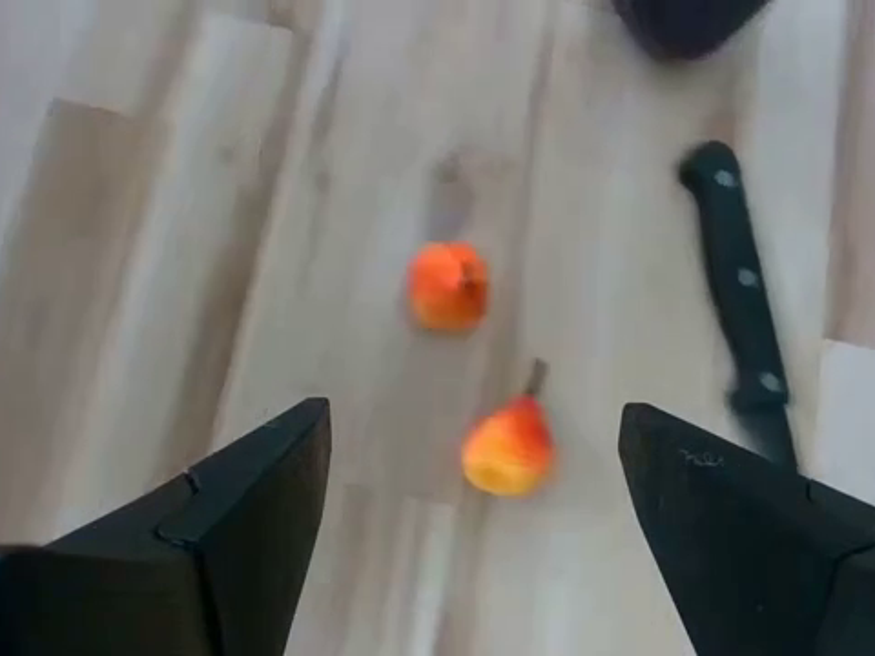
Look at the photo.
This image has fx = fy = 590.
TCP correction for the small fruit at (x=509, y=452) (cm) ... right by 1.7, then down by 4.5
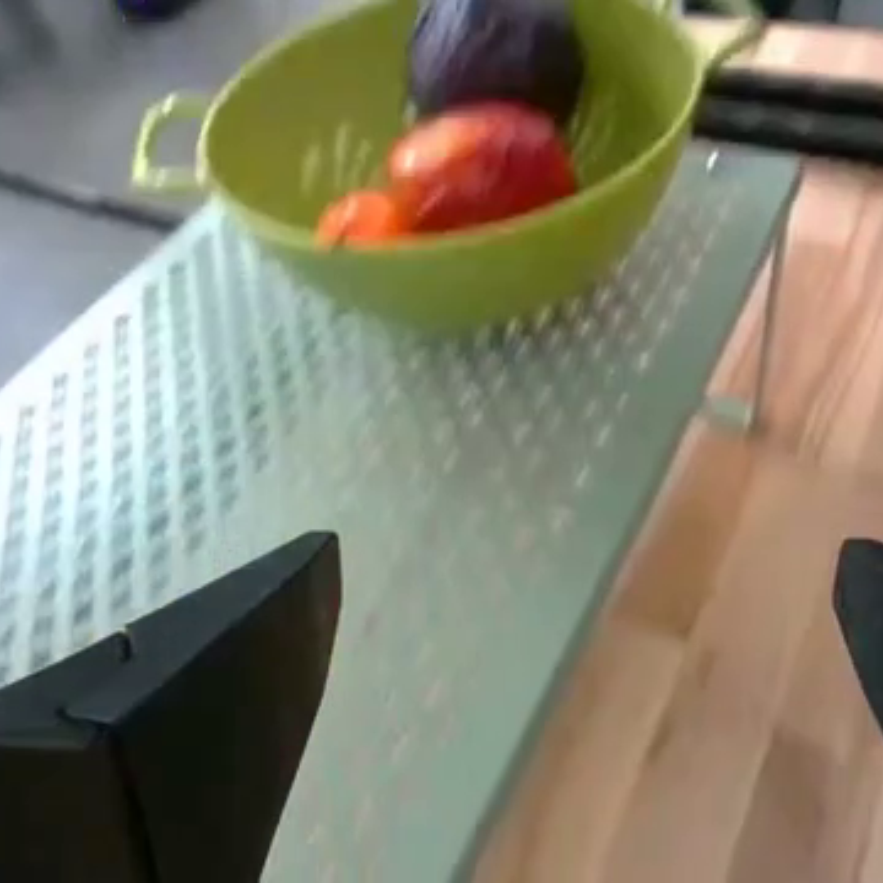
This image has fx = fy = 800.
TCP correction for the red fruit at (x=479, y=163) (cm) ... left by 2.3, then up by 5.5
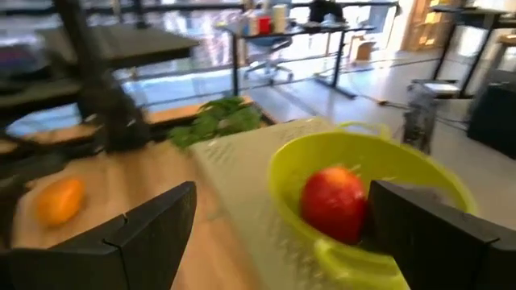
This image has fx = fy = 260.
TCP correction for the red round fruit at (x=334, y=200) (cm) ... right by 4.4, then down by 5.5
